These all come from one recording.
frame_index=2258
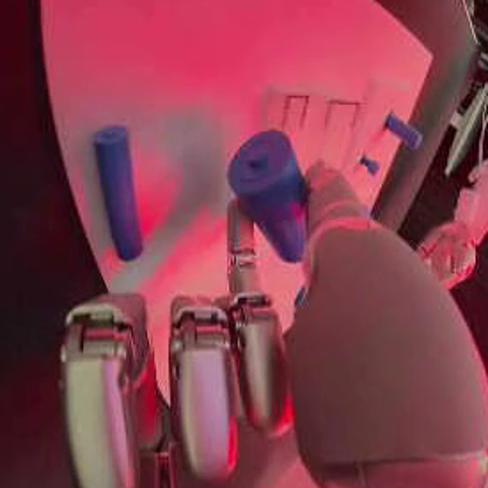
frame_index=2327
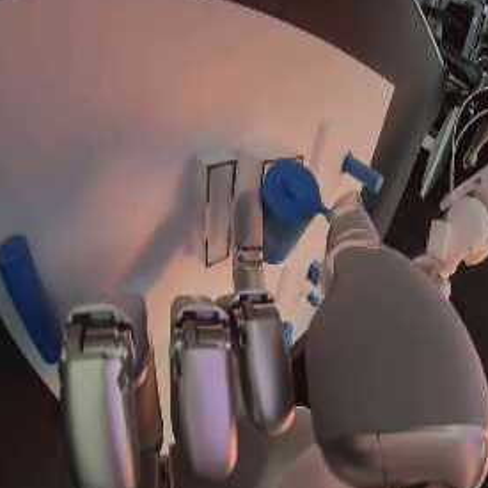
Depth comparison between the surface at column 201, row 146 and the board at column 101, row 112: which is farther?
The surface at column 201, row 146

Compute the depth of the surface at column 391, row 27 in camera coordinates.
About 191 mm

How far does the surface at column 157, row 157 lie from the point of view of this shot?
About 112 mm

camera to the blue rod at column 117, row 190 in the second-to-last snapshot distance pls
About 95 mm

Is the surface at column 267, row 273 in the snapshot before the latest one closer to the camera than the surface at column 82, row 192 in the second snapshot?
No

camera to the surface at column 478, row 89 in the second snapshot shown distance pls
About 355 mm

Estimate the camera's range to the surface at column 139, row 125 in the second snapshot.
About 99 mm

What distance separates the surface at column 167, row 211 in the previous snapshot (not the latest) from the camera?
About 134 mm

